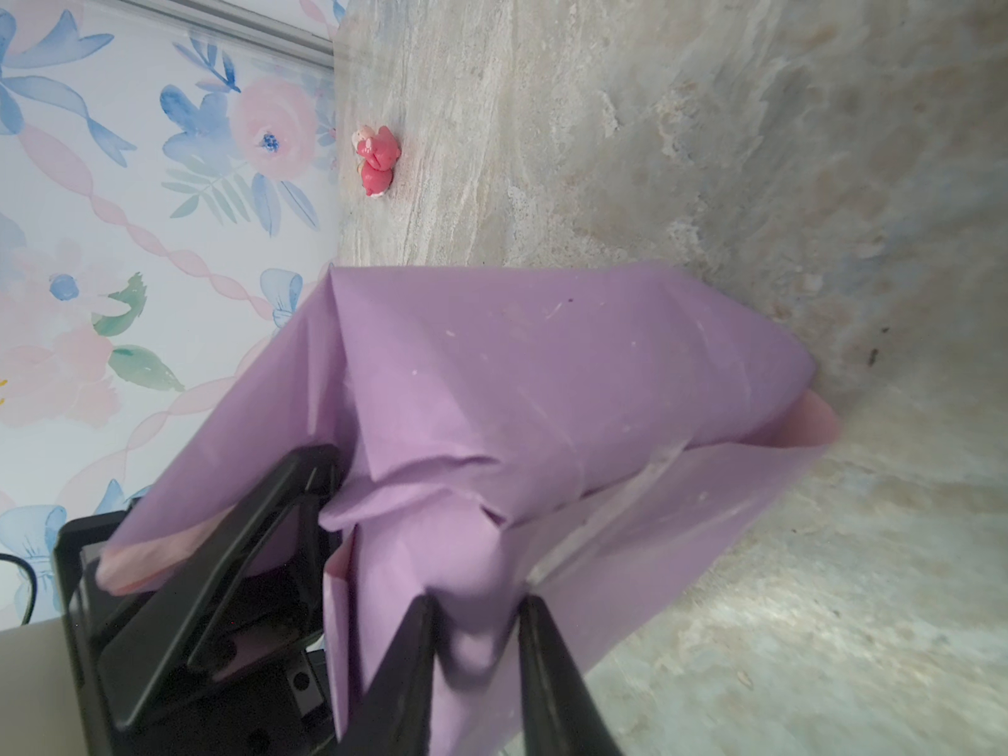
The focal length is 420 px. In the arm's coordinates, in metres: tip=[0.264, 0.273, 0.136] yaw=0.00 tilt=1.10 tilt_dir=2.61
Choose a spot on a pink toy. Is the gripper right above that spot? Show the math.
Pink toy: pixel (377, 161)
Where the gripper would land: (754, 521)
Offset right in the image ≈ -0.325 m
Offset up in the image ≈ 0.249 m
Image right, in the arm's axes = (cos(yaw), sin(yaw)) = (cos(0.00), sin(0.00)) = (1.000, 0.000)
Image up, in the arm's axes = (-sin(yaw), cos(yaw)) = (0.000, 1.000)
Move = offset right × image right + offset up × image up = -0.325 × (1.000, 0.000) + 0.249 × (0.000, 1.000) = (-0.325, 0.249) m
New position = tip + move = (0.264, 0.273) + (-0.325, 0.249) = (-0.061, 0.522) m
Length of the move = √((-0.325)² + 0.249²) = 0.409 m
Lined up (within 0.02 m)? 0.409 ≥ 0.02, so no
